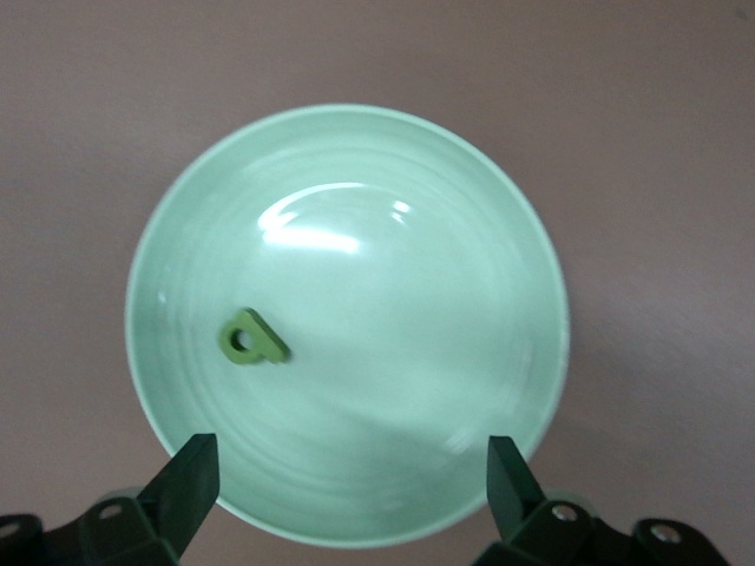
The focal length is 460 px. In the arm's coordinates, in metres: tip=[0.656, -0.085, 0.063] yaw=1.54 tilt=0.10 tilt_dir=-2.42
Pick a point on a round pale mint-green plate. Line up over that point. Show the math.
Round pale mint-green plate: pixel (389, 252)
Spot straight below the gripper: (369, 411)
Offset right in the image ≈ 0.012 m
Offset up in the image ≈ 0.078 m
Image right, in the arm's axes = (cos(yaw), sin(yaw)) = (cos(1.54), sin(1.54)) = (0.031, 1.000)
Image up, in the arm's axes = (-sin(yaw), cos(yaw)) = (-1.000, 0.031)
Move = offset right * image right + offset up * image up = 0.012 * (0.031, 1.000) + 0.078 * (-1.000, 0.031) = (-0.078, 0.014) m
Target = tip + move = (0.656, -0.085) + (-0.078, 0.014) = (0.578, -0.071) m
Distance to move = sqrt((-0.078)^2 + 0.014^2) = 0.079 m
Lined up before moving (within 0.02 m)? 0.079 >= 0.02, so no
